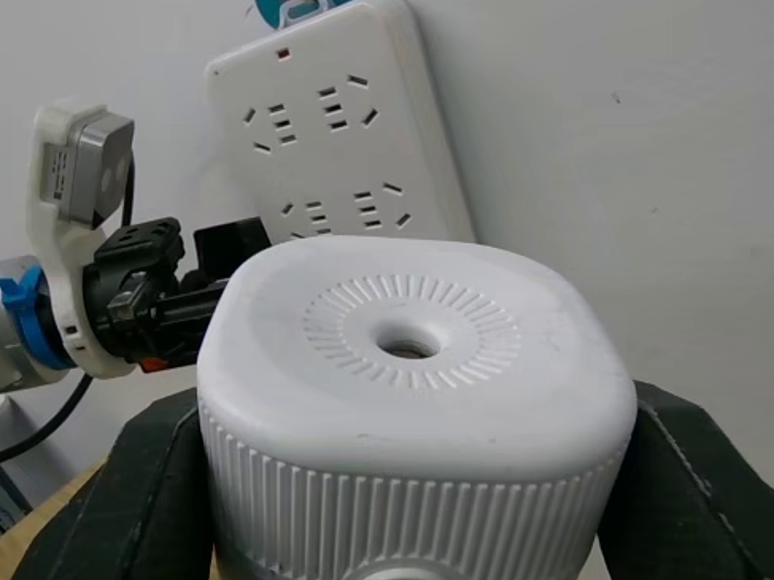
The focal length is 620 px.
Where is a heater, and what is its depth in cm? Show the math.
Position in the image: (414, 410)
Endpoints: (203, 442), (619, 470)
Apparent size = sqrt((619 - 203)**2 + (470 - 442)**2) = 417 px
Physical size ~ 4.9 cm
Depth = focal length * physical size / apparent size = 620 * 4.9 / 417 = 7.3 cm
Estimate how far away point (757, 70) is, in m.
0.177
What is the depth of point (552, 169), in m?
0.231
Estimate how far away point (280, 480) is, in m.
0.067
